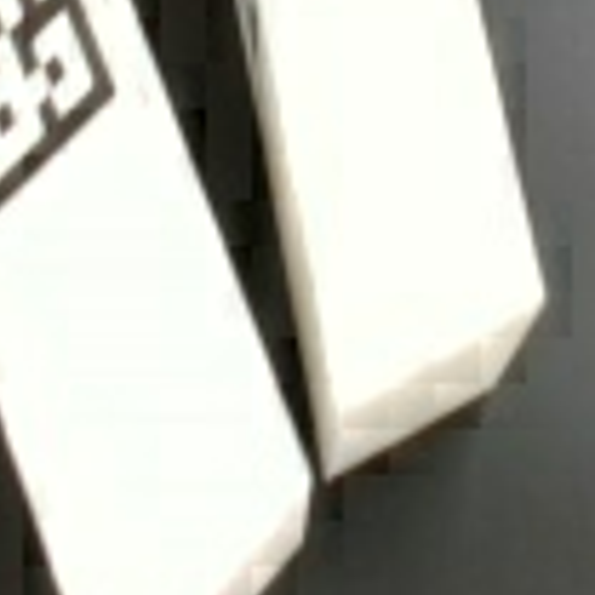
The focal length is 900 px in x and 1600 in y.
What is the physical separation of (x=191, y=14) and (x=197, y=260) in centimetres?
4.5

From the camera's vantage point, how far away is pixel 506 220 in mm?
125

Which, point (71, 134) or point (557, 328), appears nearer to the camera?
point (71, 134)

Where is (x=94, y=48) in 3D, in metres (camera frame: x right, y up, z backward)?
(-0.028, 0.020, -0.129)

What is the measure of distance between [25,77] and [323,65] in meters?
0.041

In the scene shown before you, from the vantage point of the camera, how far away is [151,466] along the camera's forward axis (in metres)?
0.121

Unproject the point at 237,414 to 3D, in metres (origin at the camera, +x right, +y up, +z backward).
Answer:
(-0.008, -0.009, -0.123)

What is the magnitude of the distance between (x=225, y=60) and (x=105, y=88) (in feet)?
0.118

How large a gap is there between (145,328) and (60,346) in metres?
0.011

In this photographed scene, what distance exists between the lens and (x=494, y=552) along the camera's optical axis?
0.149m

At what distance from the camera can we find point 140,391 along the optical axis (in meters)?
0.123

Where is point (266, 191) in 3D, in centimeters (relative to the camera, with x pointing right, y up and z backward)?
(-0.5, 1.0, -15.7)

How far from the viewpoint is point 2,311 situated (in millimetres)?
123

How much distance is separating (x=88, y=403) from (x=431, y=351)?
0.152ft

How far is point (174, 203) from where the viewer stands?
4.98 inches

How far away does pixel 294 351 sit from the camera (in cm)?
15.3

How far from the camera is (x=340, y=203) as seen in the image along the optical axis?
0.125m

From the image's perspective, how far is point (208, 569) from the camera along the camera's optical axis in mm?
120

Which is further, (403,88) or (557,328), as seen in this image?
(557,328)

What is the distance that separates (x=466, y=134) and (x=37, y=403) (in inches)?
2.44

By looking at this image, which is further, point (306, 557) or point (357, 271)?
point (306, 557)
